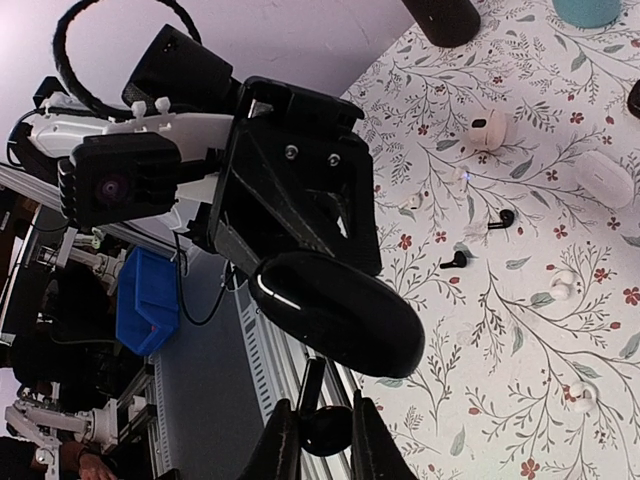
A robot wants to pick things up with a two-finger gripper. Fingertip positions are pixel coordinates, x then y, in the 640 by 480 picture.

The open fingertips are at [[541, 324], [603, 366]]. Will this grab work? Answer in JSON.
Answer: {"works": false, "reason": "misses"}

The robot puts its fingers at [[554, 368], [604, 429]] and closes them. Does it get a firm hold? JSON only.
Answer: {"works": true}

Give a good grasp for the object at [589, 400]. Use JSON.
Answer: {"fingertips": [[551, 375], [612, 419]]}

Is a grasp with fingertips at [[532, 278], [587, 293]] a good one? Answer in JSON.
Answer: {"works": true}

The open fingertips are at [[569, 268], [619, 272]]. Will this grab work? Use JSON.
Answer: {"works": false, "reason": "misses"}

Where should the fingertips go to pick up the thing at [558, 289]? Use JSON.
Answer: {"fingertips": [[528, 278], [591, 294]]}

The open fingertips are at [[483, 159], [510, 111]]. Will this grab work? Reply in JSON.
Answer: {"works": true}

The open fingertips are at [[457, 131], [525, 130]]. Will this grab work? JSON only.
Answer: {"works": true}

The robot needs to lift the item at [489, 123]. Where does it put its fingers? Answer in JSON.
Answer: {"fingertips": [[478, 160], [505, 108]]}

